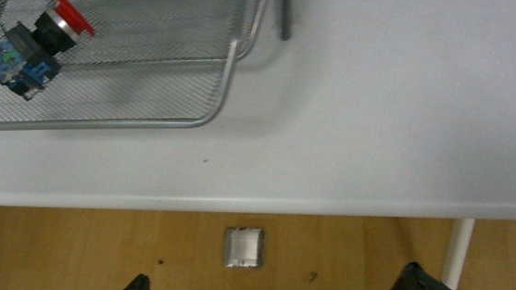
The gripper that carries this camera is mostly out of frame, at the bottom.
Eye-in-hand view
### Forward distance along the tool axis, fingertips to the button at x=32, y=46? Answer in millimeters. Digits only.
218

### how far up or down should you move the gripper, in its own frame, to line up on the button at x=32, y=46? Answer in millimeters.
28 up

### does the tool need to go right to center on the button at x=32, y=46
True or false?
false

